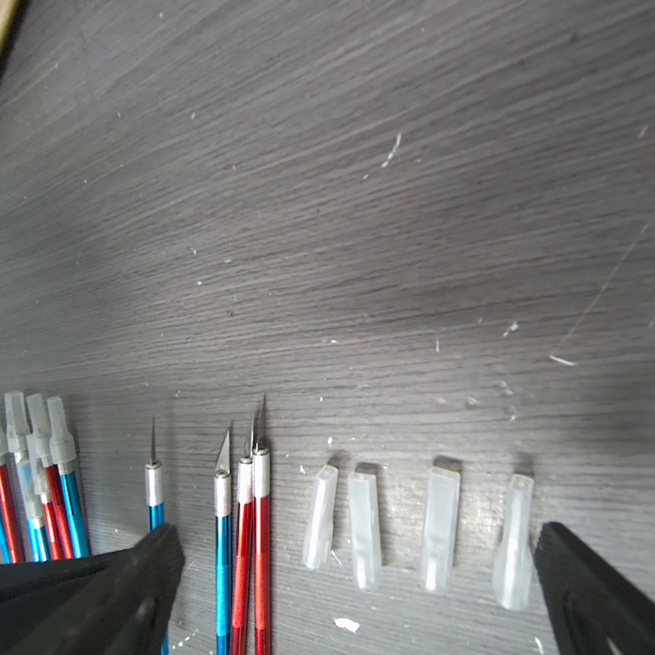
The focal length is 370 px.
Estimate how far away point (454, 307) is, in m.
0.132
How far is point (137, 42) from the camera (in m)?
0.180
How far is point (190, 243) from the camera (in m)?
0.184
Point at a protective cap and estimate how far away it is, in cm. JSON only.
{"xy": [513, 562], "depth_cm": 13.0}
